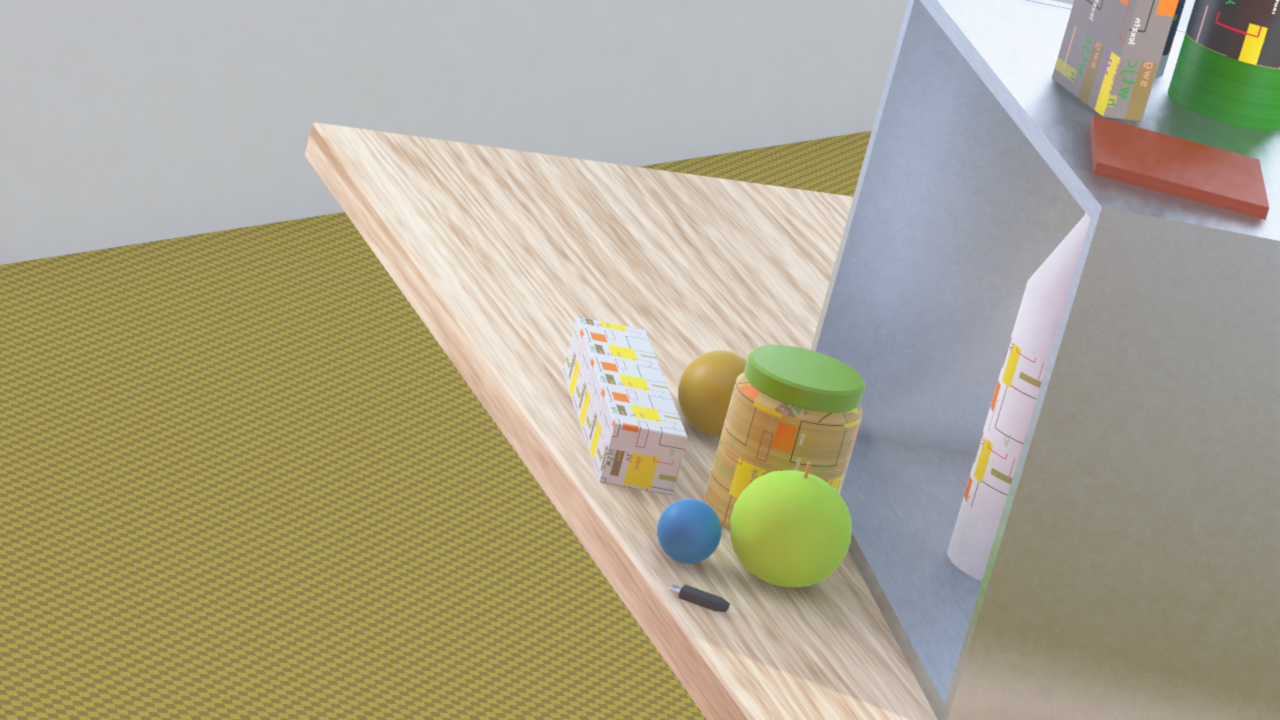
Is pixel (157, 455) further back in the scene than the ball at (689, 531)?
Options: No | Yes
Yes
i need the depth for the tile at (1178, 167)
Options: 2.5 m | 3.9 m
2.5 m
Any idea how far the tile at (1178, 167) is from pixel (356, 75)?
Options: 2.2 m | 3.6 m
3.6 m
Does the camera see pixel (973, 557) at a greater distance than pixel (723, 277)?
Options: Yes | No
No
How far would I have to move to get from pixel (973, 557) to the ball at (689, 531) in a straight line?
Options: 0.2 m | 0.4 m
0.2 m
Given the plug at (700, 598) and pixel (874, 76), return the one farther from the camera.
Options: the plug at (700, 598) | pixel (874, 76)
pixel (874, 76)
